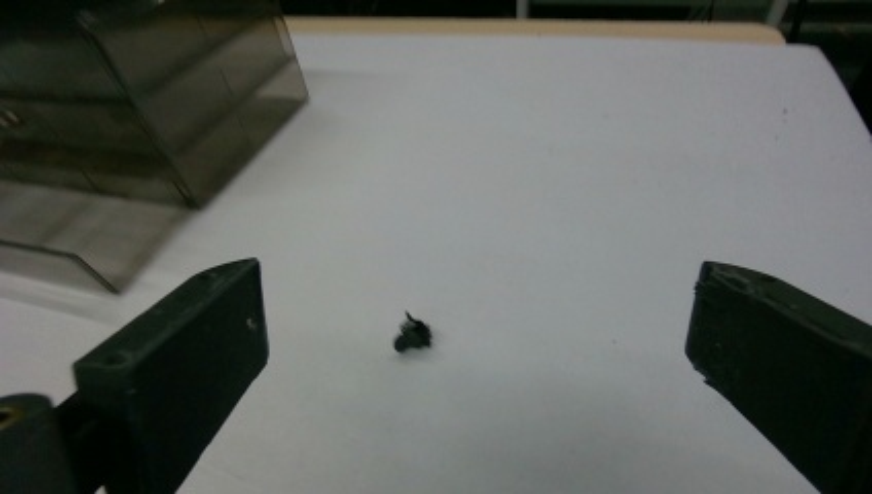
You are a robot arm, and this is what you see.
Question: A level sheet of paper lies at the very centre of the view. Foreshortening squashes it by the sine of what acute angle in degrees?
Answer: 46

